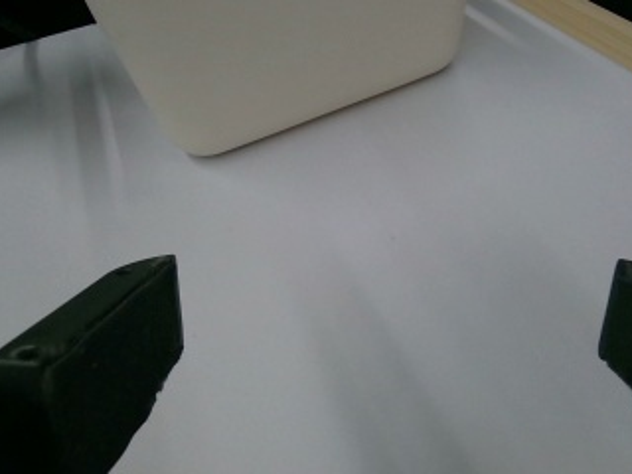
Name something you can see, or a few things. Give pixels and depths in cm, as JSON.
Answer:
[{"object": "bin", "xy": [275, 60], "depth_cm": 27.7}]

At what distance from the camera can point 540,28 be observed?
368 millimetres

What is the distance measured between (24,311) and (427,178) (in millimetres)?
263

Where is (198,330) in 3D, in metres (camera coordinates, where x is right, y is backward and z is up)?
(-0.064, -0.241, -0.052)

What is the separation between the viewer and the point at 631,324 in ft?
0.246

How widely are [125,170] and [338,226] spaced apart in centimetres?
17.4

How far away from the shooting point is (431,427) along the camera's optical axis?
190 mm

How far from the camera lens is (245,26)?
0.253 meters

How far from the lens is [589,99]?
12.01 inches

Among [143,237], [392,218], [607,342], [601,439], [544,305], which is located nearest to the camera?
[607,342]

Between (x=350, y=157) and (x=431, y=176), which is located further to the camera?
(x=350, y=157)

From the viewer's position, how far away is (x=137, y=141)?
0.352m

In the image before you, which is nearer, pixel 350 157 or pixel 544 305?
pixel 544 305

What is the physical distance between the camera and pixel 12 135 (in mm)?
379

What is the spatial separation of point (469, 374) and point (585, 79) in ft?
0.858

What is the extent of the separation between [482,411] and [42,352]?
18.5 cm

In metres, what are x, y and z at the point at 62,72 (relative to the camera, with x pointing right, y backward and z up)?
(-0.243, -0.430, 0.159)

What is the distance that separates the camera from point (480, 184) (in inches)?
10.74
